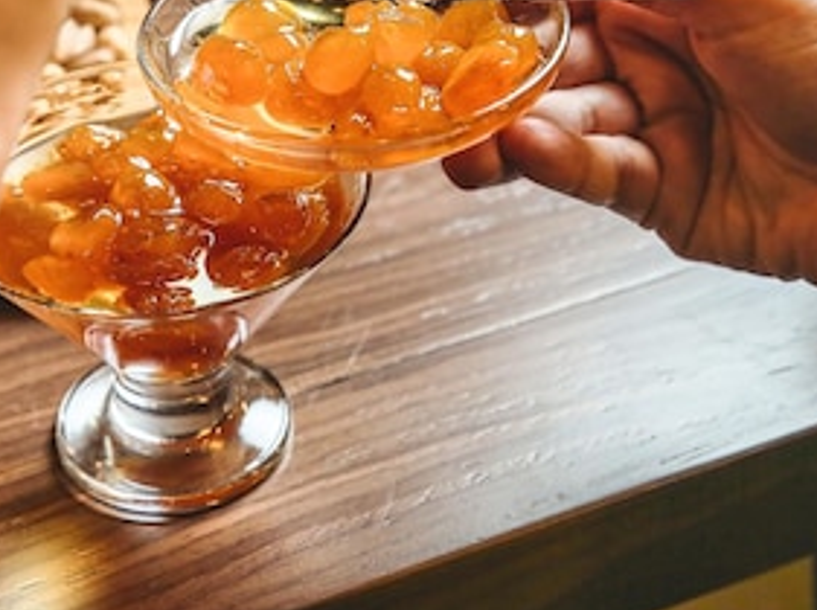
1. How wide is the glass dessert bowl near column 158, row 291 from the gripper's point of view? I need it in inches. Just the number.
3.8
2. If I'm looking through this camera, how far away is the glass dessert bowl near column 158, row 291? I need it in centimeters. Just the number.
65.8
